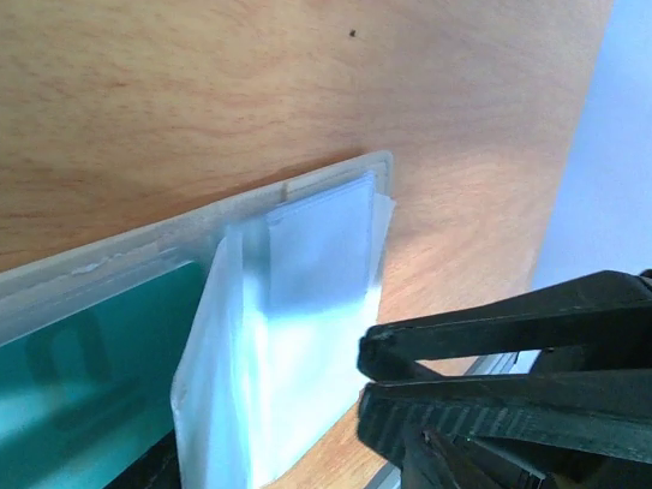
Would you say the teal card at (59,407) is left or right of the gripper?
left
